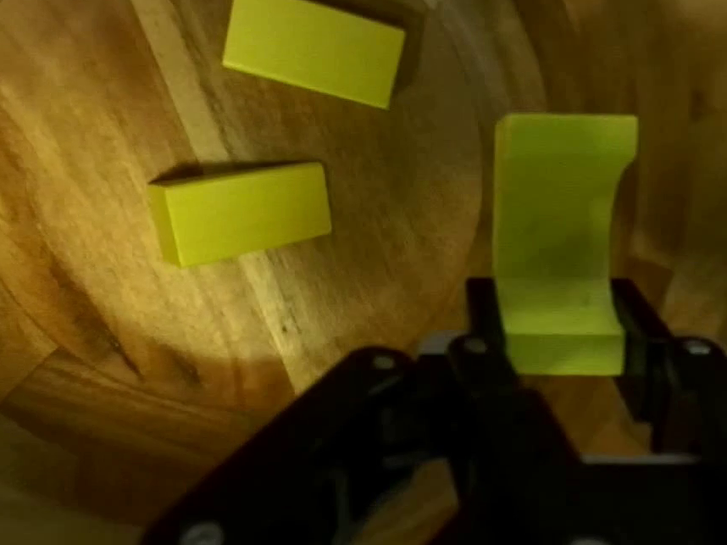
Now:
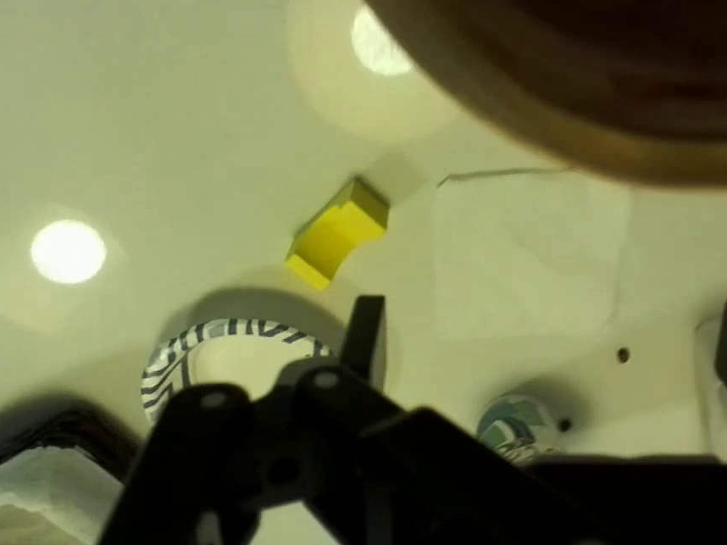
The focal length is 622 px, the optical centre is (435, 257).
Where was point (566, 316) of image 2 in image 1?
out of view
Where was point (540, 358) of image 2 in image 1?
out of view
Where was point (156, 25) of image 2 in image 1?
out of view
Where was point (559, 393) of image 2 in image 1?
out of view
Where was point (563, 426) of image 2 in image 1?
out of view
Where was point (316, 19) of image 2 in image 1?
out of view
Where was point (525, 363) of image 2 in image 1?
out of view
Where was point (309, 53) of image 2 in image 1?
out of view
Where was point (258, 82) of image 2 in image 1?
out of view
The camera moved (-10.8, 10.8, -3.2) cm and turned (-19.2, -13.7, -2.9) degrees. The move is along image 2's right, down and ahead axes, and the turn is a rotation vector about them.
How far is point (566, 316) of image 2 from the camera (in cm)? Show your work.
Match in image 1: out of view, so can't triangulate
Depth by eye ~ 43.7 cm
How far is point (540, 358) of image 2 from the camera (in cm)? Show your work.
Match in image 1: out of view, so can't triangulate
Depth by eye ~ 45.7 cm
